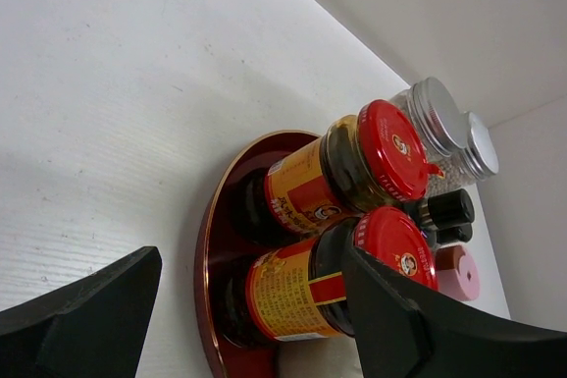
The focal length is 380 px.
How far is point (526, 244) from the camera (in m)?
0.751
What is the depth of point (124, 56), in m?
0.286
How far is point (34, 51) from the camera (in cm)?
24.0
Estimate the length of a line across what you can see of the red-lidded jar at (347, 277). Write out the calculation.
True span ~ 13.7 cm
Edges: (221, 329), (427, 245)
Apparent span = sqrt((427 - 221)**2 + (329 - 245)**2) = 222 px
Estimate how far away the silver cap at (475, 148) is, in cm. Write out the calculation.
True span ~ 5.4 cm
Edges: (464, 114), (486, 177)
Apparent span = sqrt((486 - 464)**2 + (177 - 114)**2) = 67 px
Distance from the camera = focal length * true span / apparent span = 380 * 5.4 / 67 = 30.6 cm
